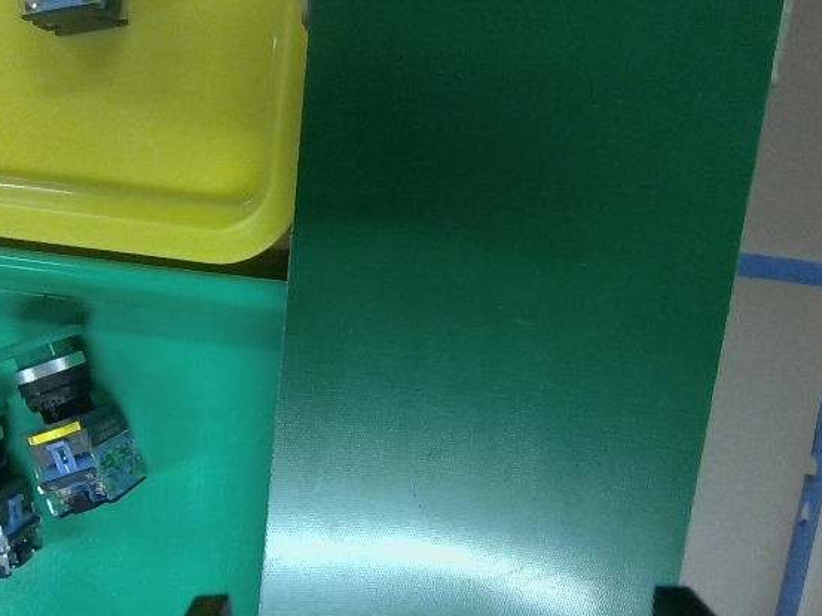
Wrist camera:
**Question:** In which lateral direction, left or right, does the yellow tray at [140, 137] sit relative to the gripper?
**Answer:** Looks like left.

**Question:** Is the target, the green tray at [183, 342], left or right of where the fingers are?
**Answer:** left

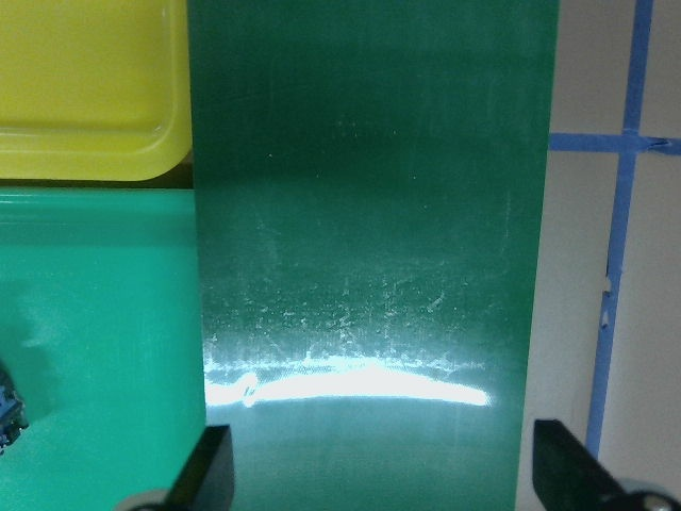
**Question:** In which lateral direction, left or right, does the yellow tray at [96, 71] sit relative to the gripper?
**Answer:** Looks like left.

